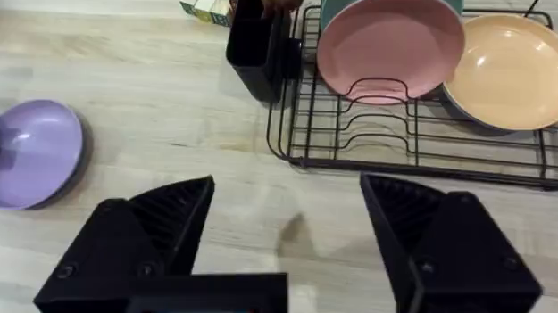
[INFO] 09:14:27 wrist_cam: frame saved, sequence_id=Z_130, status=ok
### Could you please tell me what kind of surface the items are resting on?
They are resting on a pale surface with a wood-grain look.

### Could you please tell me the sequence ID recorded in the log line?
The sequence ID is Z_130.

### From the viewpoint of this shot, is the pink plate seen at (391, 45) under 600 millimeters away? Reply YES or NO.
YES

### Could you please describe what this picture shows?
Two black gripper fingers reach towards a dark wire rack holding pink, teal and light orange plates, with a black container at the rack's side and a purple plate off to the left.

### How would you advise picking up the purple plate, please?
Gently grip it by the rim.

